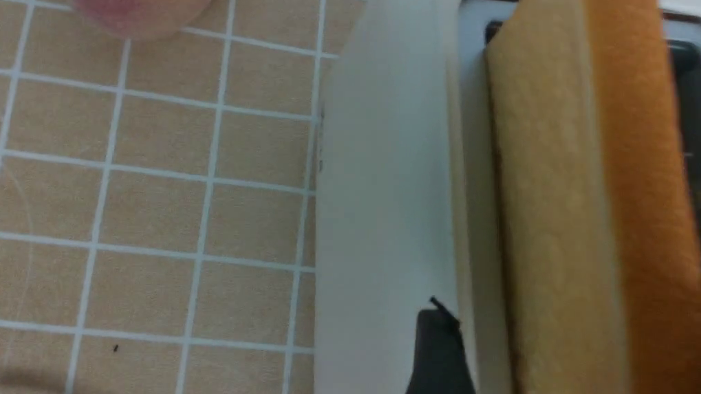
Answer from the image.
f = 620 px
Please compare the spot at pixel x=488, y=264 and the spot at pixel x=59, y=243 and say which is nearer to the camera. the spot at pixel x=488, y=264
Ranking the spot at pixel x=210, y=140 and the spot at pixel x=684, y=361 by distance from the camera, which comes out farther? the spot at pixel x=210, y=140
Is the spot at pixel x=254, y=109 further away from the camera than the spot at pixel x=519, y=243? Yes or no? yes
Need depth of the spot at pixel x=117, y=212 from the camera. 29.3 cm
